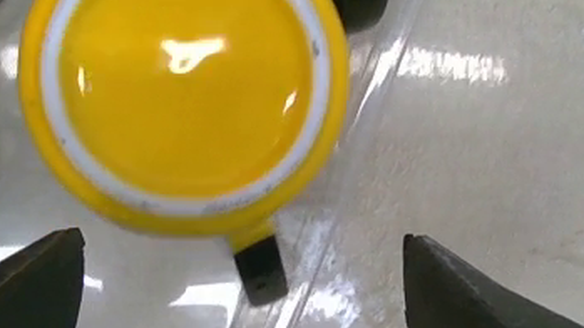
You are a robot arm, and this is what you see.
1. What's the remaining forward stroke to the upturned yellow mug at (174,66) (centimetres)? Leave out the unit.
3.8
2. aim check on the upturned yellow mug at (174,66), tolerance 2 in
yes
